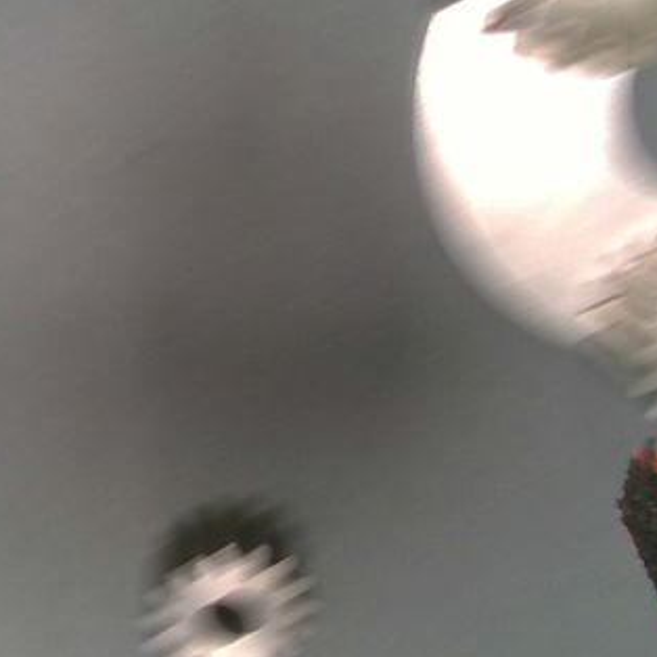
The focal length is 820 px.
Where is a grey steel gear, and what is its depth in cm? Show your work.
Position in the image: (231, 614)
Edges: (154, 654), (308, 577)
Size in the image = √((308 − 154)² + (654 − 577)²) = 172 px
Physical size ≈ 5.3 cm
Depth = focal length × physical size ÷ size in the image = 820 × 5.3 ÷ 172 = 25.3 cm
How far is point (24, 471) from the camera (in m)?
0.228
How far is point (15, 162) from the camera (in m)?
0.202
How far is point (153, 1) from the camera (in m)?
0.193
